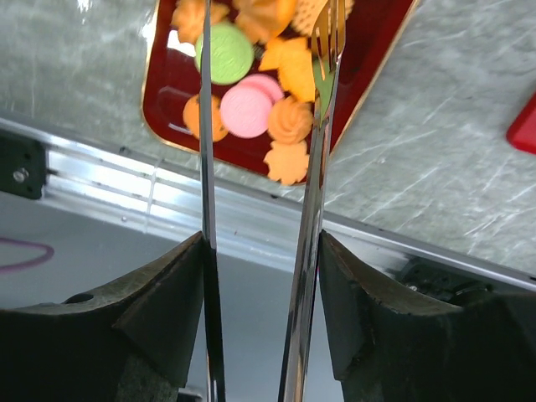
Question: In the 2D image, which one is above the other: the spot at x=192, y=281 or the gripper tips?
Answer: the gripper tips

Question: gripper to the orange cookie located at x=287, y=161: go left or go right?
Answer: right

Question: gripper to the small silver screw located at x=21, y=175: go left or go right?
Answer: left

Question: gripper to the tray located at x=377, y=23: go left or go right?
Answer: right

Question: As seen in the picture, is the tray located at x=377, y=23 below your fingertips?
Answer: nope

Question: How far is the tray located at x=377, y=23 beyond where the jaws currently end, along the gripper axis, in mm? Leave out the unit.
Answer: 174

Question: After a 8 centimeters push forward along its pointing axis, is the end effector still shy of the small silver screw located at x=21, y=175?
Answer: yep

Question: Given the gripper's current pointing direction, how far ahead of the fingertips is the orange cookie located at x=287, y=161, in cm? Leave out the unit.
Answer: 13.3

